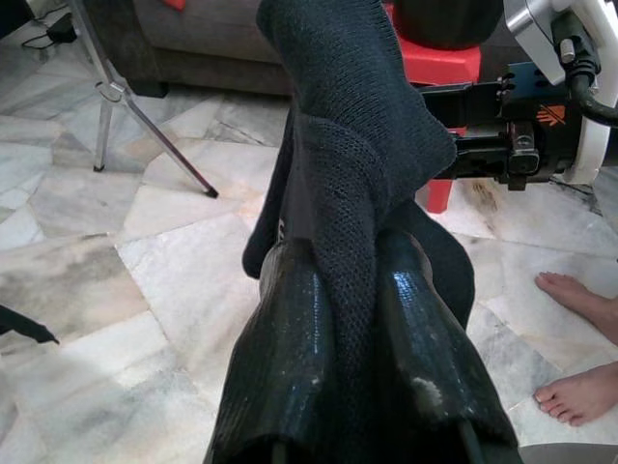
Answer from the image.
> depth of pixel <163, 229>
About 1.079 meters.
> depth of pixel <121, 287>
About 0.967 meters.
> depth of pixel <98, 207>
About 1.129 meters.
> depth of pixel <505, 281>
About 1.010 meters.
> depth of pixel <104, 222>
About 1.093 meters.
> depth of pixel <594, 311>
About 0.930 meters.
